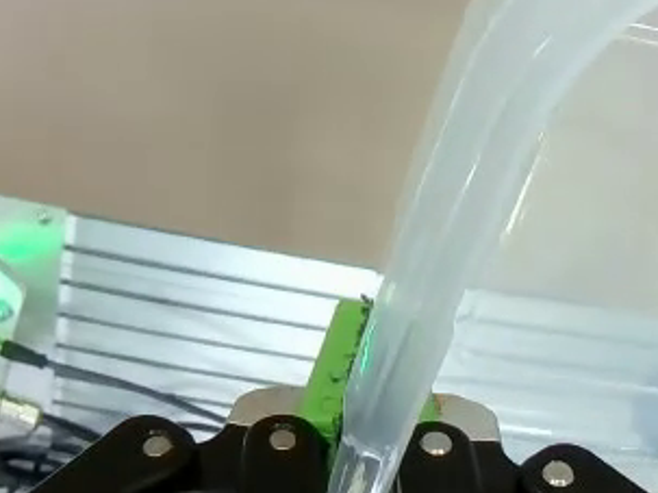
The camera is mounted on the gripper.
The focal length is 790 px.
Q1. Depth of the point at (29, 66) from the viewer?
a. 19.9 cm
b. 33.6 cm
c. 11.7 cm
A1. b

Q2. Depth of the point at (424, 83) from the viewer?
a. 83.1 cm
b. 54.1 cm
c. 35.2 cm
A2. c

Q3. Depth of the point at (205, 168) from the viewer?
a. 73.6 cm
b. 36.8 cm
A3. b

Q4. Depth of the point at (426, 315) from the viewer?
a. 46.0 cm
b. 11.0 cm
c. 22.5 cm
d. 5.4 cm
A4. b

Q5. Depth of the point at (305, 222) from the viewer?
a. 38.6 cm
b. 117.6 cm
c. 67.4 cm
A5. a

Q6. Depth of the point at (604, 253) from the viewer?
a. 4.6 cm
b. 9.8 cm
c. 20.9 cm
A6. c

